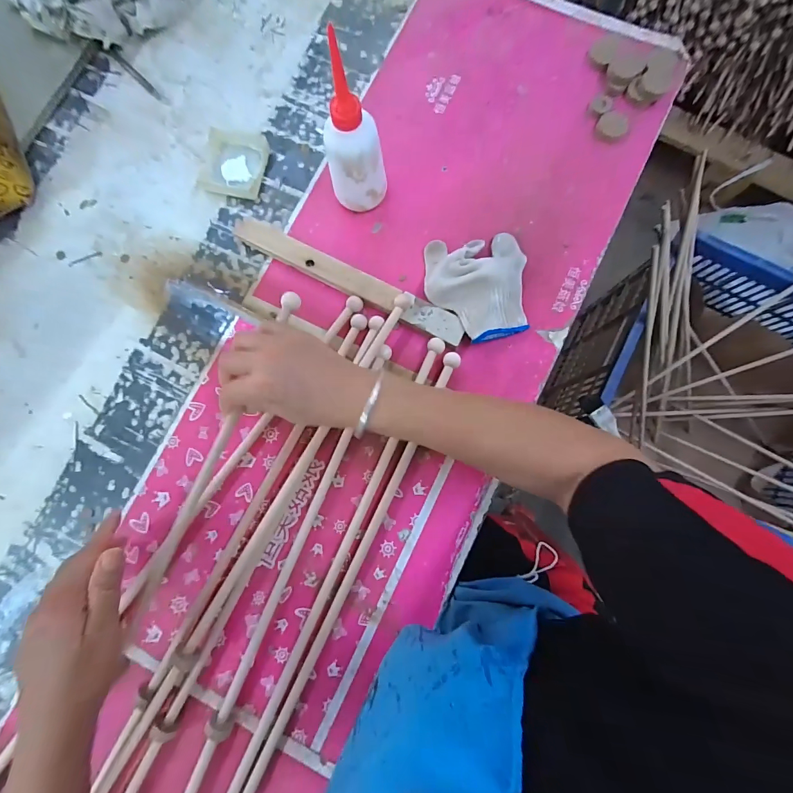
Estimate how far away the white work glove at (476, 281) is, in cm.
41.8
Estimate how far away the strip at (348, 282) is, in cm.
43.4
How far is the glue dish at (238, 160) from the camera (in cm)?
46.7
